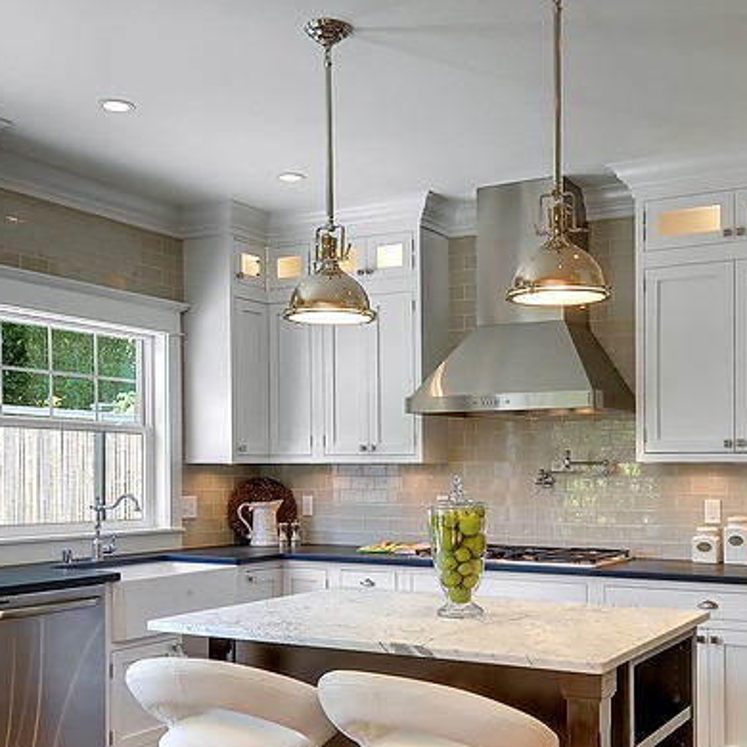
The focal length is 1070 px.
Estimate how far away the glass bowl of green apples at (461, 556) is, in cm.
292.8
